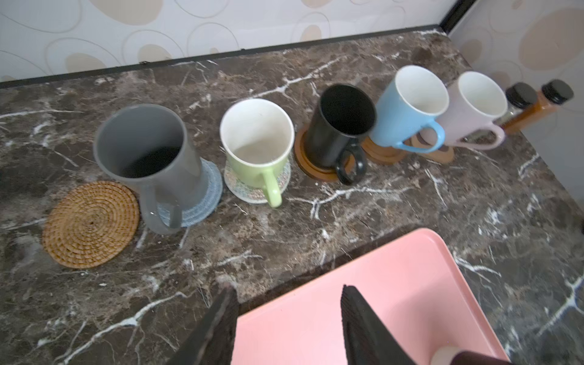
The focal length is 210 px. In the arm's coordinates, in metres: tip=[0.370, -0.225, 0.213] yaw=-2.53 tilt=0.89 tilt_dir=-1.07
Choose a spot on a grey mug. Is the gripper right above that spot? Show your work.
Grey mug: pixel (148, 151)
Going straight down, the gripper lands at: (266, 286)
Error right in the picture ≈ -0.151 m
Error up in the picture ≈ 0.143 m
Picture right, in the arm's axes = (cos(yaw), sin(yaw)) = (cos(-2.53), sin(-2.53)) = (-0.819, -0.574)
Picture up, in the arm's axes = (-sin(yaw), cos(yaw)) = (0.574, -0.819)
Move = error right × picture right + error up × picture up = -0.151 × (-0.819, -0.574) + 0.143 × (0.574, -0.819) = (0.206, -0.030) m
Target = tip + move = (0.370, -0.225) + (0.206, -0.030) = (0.576, -0.255) m
Length of the move = √(0.206² + (-0.030)²) = 0.208 m
Lined up (within 0.02 m)? 0.208 ≥ 0.02, so no
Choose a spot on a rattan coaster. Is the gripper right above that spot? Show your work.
Rattan coaster: pixel (90, 224)
Going straight down, the gripper lands at: (266, 286)
Error right in the picture ≈ -0.232 m
Error up in the picture ≈ 0.071 m
Picture right, in the arm's axes = (cos(yaw), sin(yaw)) = (cos(-2.53), sin(-2.53)) = (-0.819, -0.574)
Picture up, in the arm's axes = (-sin(yaw), cos(yaw)) = (0.574, -0.819)
Move = error right × picture right + error up × picture up = -0.232 × (-0.819, -0.574) + 0.071 × (0.574, -0.819) = (0.231, 0.075) m
Target = tip + move = (0.370, -0.225) + (0.231, 0.075) = (0.601, -0.150) m
Length of the move = √(0.231² + 0.075²) = 0.243 m
Lined up (within 0.02 m)? 0.243 ≥ 0.02, so no
